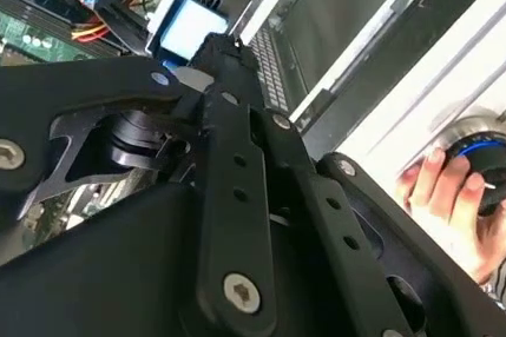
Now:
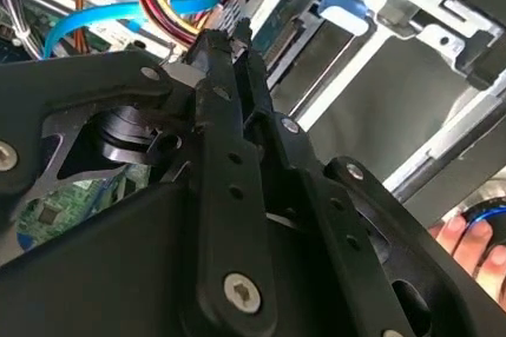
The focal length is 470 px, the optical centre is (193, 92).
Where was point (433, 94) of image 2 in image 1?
out of view
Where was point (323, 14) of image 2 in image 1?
out of view
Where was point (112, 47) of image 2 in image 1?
out of view
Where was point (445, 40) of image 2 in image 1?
out of view
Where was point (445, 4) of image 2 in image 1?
out of view
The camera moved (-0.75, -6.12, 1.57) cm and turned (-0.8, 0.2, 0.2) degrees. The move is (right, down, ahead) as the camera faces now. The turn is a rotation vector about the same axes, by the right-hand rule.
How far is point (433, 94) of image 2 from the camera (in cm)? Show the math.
Match in image 1: out of view, so can't triangulate
Depth ≈ 20.5 cm
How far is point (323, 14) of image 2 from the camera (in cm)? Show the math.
Match in image 1: out of view, so can't triangulate
Depth ≈ 15.4 cm
